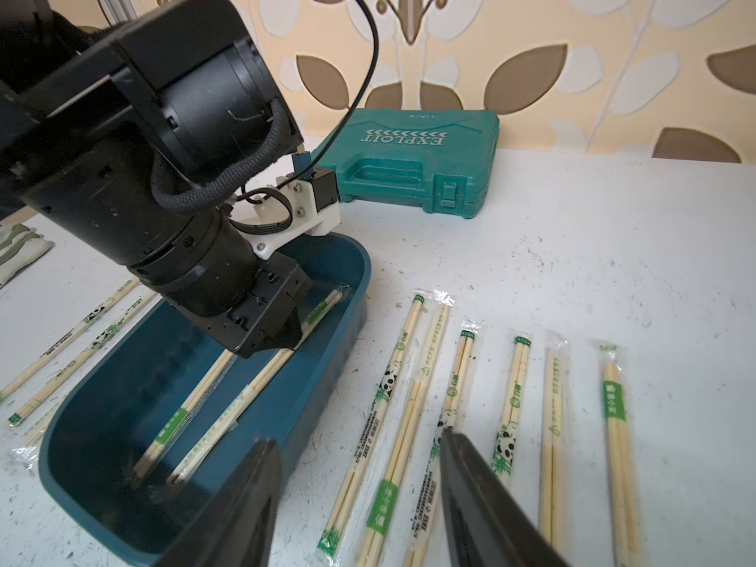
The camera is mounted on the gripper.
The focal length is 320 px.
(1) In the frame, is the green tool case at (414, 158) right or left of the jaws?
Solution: right
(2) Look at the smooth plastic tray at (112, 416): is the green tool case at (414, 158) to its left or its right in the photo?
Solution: right
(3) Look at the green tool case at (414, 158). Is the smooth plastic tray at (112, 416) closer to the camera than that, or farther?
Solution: closer
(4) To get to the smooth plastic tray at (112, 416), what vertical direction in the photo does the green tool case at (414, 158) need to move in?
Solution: down
